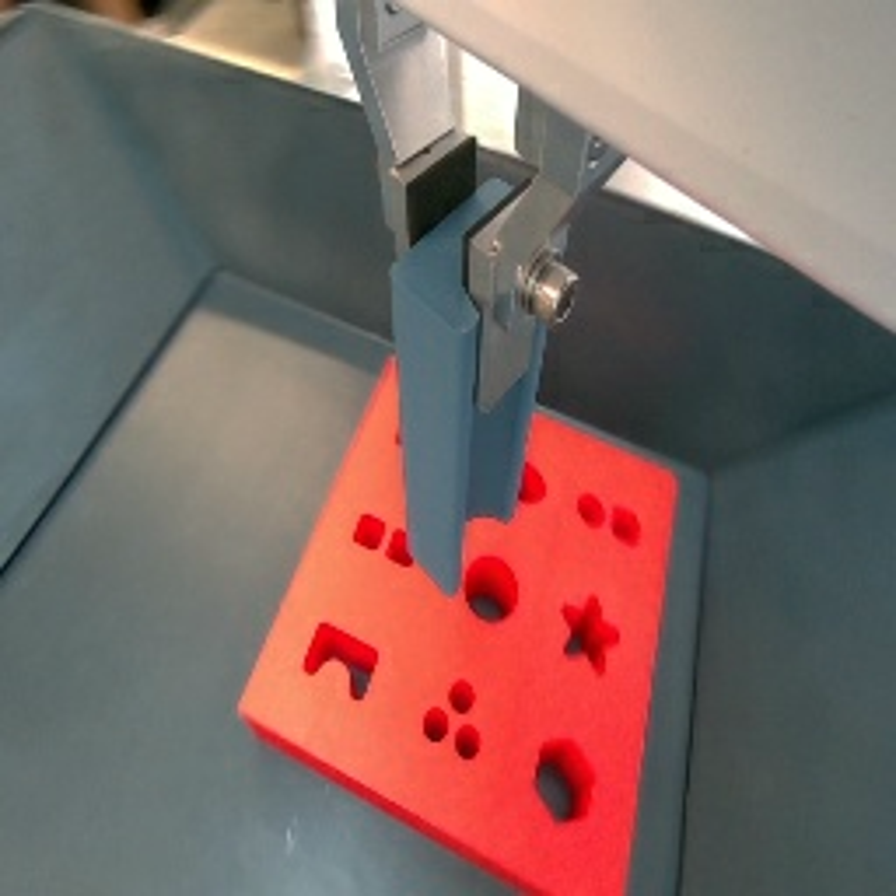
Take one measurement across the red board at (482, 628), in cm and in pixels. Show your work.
Real size ≈ 23.0 cm
Edges: (305, 551), (649, 701)
Apparent size = √((649 - 305)² + (701 - 551)²) = 375 px
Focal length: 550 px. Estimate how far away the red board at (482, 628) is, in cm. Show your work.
Distance = focal length × real size / apparent size = 550 × 23.0 / 375 = 33.7 cm
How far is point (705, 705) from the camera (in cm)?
37.4
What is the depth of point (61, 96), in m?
0.46
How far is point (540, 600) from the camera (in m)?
0.36
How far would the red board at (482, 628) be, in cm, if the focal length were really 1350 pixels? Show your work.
Distance = focal length × real size / apparent size = 1350 × 23.0 / 375 = 82.8 cm
